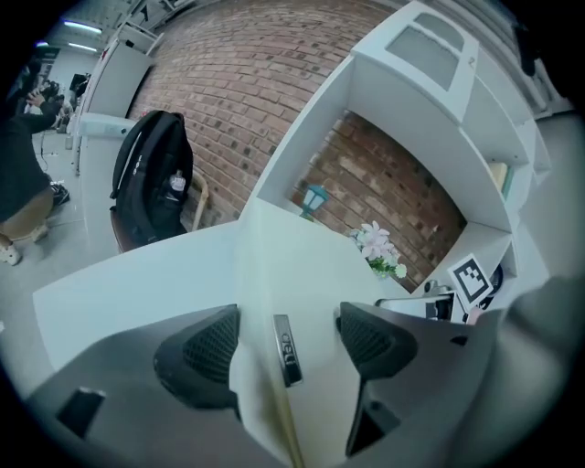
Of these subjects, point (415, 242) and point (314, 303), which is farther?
point (415, 242)

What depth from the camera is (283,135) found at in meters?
0.528

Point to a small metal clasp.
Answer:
(284, 350)

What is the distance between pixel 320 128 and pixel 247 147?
1.284ft

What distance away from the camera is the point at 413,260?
1.751 feet

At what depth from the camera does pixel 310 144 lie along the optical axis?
37.0 centimetres

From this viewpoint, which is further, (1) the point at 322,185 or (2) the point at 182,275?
(1) the point at 322,185

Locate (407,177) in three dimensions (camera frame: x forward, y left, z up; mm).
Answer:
(457, -480, 239)

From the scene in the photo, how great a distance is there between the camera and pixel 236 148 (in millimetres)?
588

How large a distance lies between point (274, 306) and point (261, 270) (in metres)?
0.025

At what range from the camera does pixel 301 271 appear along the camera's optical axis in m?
0.102

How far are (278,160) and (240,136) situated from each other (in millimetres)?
484

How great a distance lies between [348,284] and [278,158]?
27.2 cm

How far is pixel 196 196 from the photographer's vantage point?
27.29 inches

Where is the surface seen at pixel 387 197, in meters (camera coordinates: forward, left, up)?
(0.502, -0.395, 0.154)

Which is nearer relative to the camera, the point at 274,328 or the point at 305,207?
the point at 274,328

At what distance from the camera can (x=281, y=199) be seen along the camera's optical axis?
20.04 inches

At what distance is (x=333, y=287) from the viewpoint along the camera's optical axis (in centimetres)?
10.8
